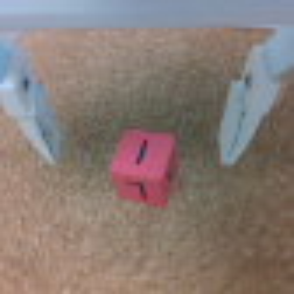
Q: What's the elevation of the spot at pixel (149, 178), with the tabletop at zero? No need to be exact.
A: 35 mm
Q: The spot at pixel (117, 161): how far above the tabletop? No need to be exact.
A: 36 mm
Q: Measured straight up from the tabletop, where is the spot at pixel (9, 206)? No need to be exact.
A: 0 mm
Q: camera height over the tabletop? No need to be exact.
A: 220 mm
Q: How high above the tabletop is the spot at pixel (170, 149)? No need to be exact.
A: 36 mm
